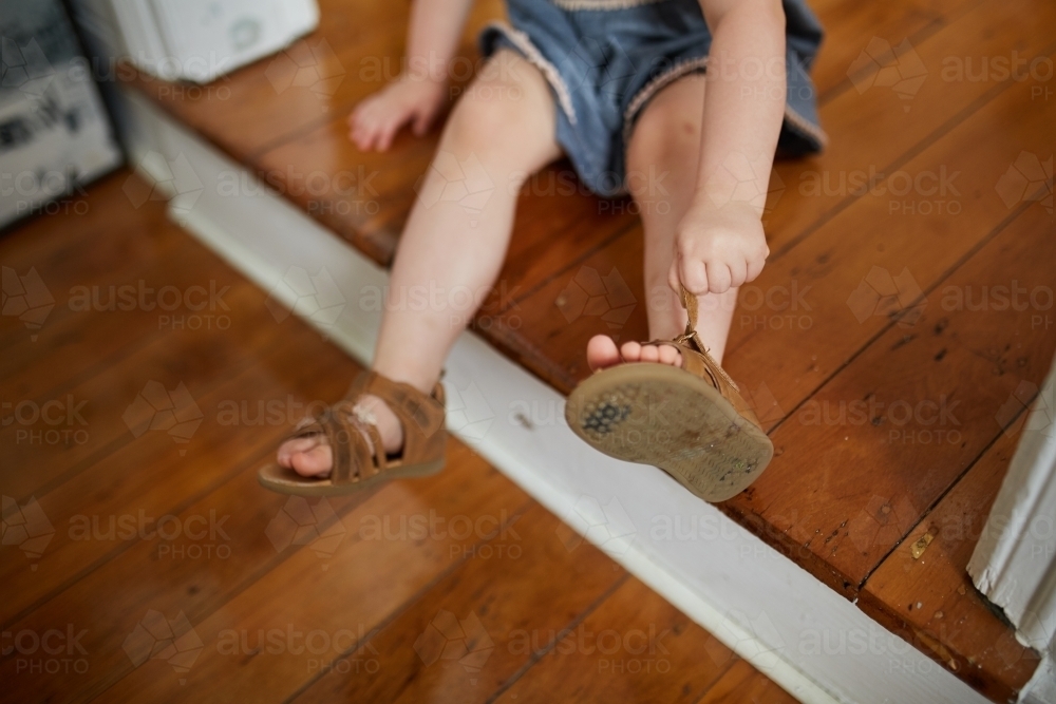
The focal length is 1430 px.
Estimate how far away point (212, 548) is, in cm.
118.5
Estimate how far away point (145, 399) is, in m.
1.304
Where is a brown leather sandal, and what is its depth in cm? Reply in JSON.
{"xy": [675, 417], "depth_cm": 90.4}
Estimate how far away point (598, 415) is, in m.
0.895
